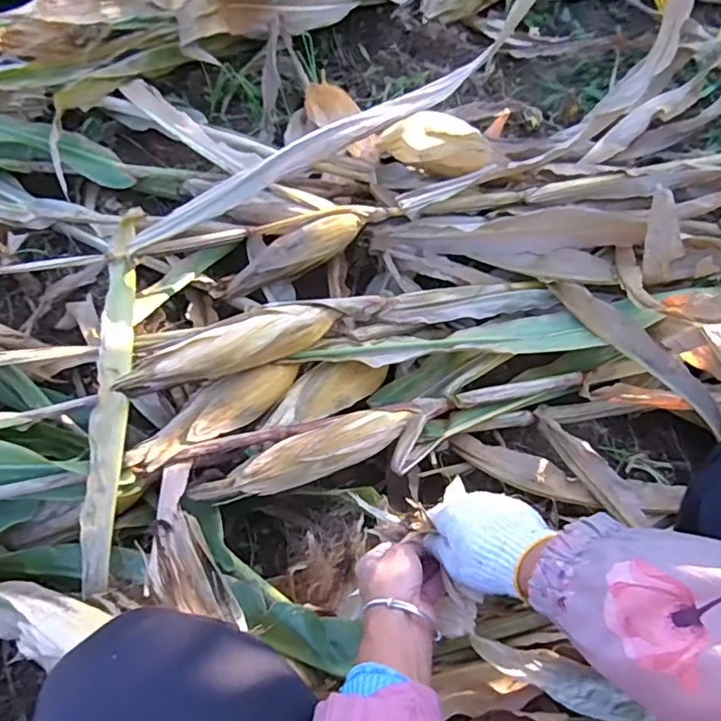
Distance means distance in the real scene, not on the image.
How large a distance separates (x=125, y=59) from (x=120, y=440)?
0.719 m

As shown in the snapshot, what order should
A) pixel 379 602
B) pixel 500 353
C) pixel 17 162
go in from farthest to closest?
pixel 17 162
pixel 500 353
pixel 379 602

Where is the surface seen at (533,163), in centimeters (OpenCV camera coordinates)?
(26.4, -29.8, 87.7)

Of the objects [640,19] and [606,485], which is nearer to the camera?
[606,485]

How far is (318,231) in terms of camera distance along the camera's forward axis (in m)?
0.839

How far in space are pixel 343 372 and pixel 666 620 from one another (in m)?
0.516

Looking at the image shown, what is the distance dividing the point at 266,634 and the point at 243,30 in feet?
3.332

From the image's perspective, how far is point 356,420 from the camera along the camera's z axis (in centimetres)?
68.2

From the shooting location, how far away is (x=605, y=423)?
31.79 inches

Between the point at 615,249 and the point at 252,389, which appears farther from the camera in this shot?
the point at 615,249

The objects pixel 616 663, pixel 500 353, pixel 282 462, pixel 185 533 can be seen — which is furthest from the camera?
pixel 500 353

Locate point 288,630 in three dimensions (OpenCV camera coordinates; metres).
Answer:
(-0.066, 0.251, 0.527)

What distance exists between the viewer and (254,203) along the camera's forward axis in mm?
880

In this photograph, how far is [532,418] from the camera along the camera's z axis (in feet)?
2.502

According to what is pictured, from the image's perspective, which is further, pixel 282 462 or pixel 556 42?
pixel 556 42

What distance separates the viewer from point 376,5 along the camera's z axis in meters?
1.210

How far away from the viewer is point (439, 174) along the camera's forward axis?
92.0 centimetres

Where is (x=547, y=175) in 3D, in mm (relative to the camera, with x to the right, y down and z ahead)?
(288, -281, 883)

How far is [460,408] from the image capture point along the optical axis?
0.738 meters

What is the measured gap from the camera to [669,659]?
0.295 metres

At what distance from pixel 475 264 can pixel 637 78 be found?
40.1cm

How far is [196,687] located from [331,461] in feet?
1.133

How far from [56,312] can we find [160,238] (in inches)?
8.68
